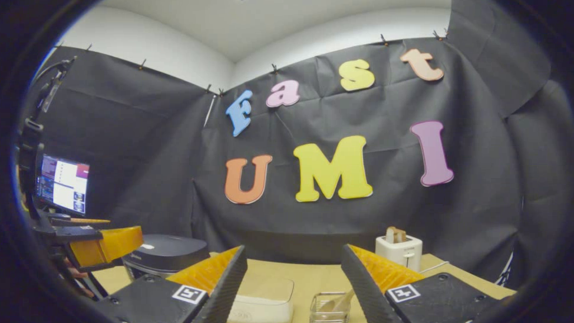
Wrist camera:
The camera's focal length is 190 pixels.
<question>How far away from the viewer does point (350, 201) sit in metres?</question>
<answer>0.76 metres.</answer>
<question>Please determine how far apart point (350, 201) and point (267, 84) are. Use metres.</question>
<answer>1.10 metres.</answer>
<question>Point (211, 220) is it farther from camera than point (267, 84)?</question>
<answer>No.</answer>
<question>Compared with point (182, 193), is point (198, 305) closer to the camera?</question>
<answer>Yes.</answer>
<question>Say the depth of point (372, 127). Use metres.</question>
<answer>0.81 metres.</answer>
